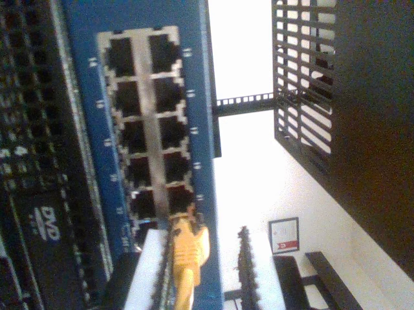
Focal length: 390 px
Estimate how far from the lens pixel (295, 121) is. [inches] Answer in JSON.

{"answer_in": 21.0}

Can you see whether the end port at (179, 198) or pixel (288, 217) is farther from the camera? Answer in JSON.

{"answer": "pixel (288, 217)"}

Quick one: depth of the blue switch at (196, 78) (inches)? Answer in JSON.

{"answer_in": 5.4}

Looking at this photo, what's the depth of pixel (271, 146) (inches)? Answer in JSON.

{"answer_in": 111.7}

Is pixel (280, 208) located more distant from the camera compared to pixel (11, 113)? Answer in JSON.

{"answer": true}

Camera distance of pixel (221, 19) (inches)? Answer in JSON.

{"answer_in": 94.6}

